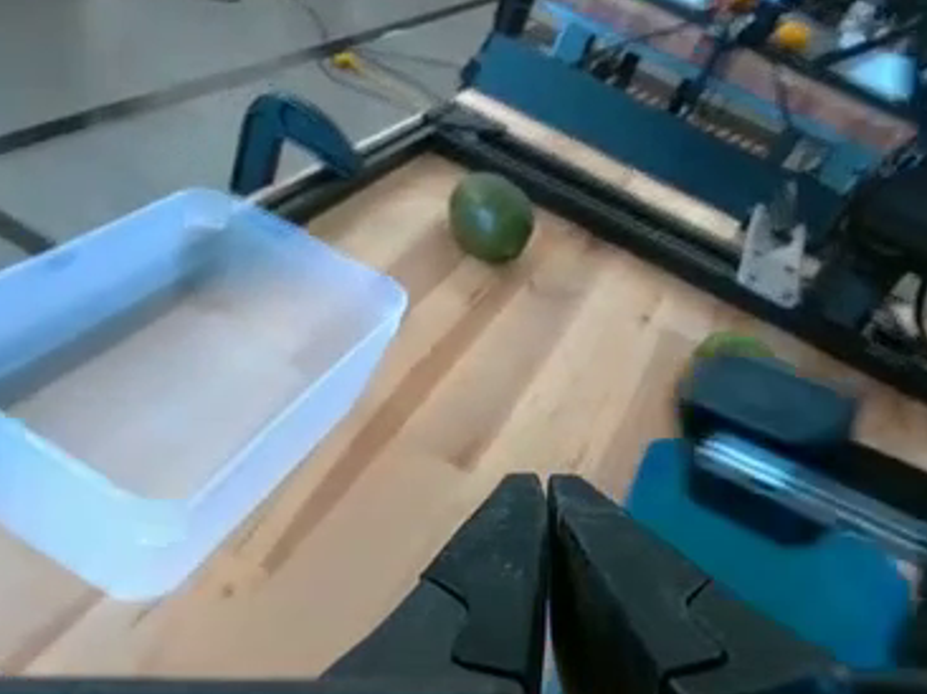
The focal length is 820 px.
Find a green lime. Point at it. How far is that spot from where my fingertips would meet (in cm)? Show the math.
Where the fingertips would meet: pixel (552, 518), depth ~ 11.0 cm
Green lime: pixel (490, 211), depth ~ 57.5 cm
Forward = object depth - fingertip depth = 57.5 - 11.0 = 46.5 cm
Right of the fingertips ~ -0.1 cm
Down from the fingertips ~ -13.3 cm
Straight-line distance = sqrt(forward**2 + right**2 + down**2) = sqrt(46.5**2 + (-0.1)**2 + (-13.3)**2) = 48.4 cm
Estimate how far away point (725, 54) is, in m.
1.52
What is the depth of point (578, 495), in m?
0.10
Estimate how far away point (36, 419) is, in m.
0.35
